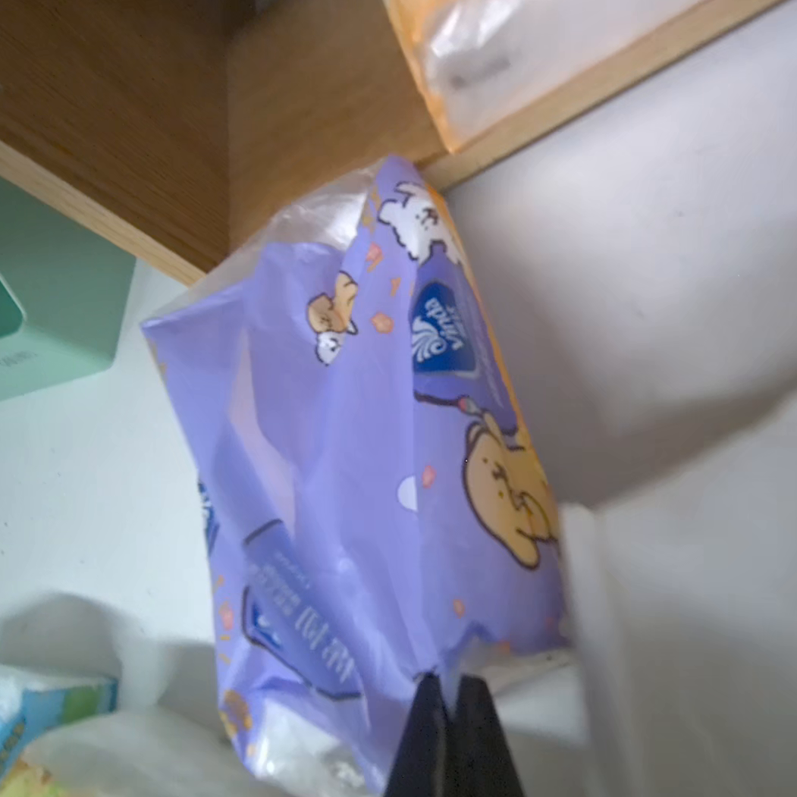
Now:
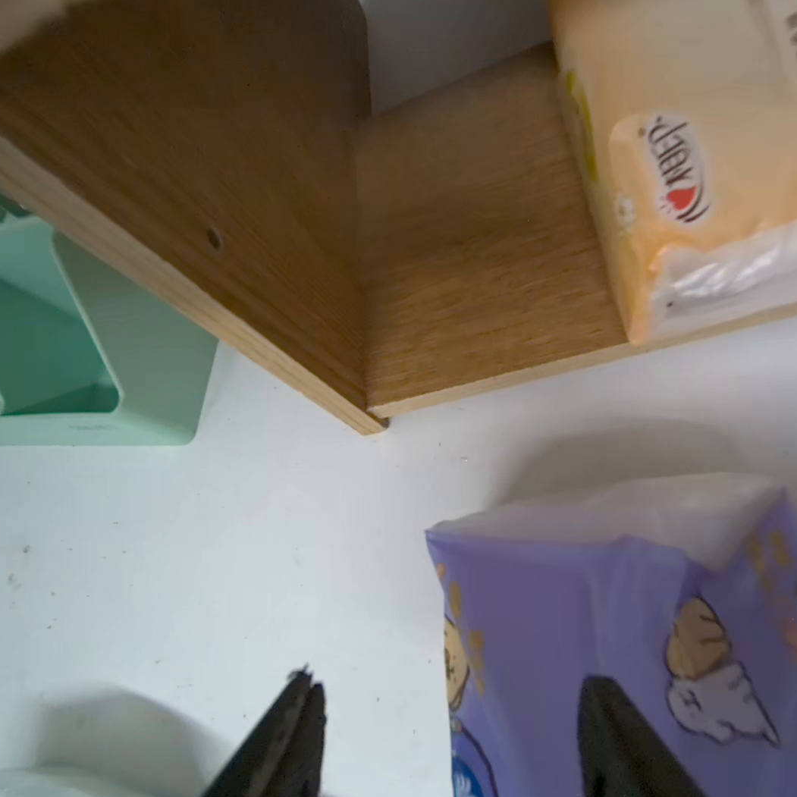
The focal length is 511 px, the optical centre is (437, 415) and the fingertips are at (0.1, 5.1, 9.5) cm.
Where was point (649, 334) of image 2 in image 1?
[456, 130]
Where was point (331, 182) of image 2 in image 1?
[185, 81]
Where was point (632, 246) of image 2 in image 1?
[394, 19]
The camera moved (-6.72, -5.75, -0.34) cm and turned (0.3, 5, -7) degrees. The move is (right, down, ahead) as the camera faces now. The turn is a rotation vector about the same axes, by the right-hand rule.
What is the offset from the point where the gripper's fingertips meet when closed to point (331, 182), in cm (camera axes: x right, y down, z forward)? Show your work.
Same point in image 1: (185, 81)
Lens distortion: small
With the camera's turn undone = (185, 81) rotated by (-0.3, -5, 7) degrees = (173, 38)
Disparity in x = 173 - 331 = -158 px
Pixels from centre = 173 - 437 = -264 px
Depth = (focal length * move right - pixels from centre * move ahead) / disparity = (511 * (-6.72) - (-264) * (-0.34)) / (-158) = (-3433.92 - 89.76) / (-158) = -3523.68 / (-158) = 22.3 cm
Right of the camera: about -4.7 cm
Down from the camera: about -9.5 cm
From the fingertips = (right, down, depth) - fingertips = (-4.7, -9.5, 22.3) - (0.1, 5.1, 9.5) = (-4.8, -14.6, 12.8) cm
Is that point where the fingertips would close? no
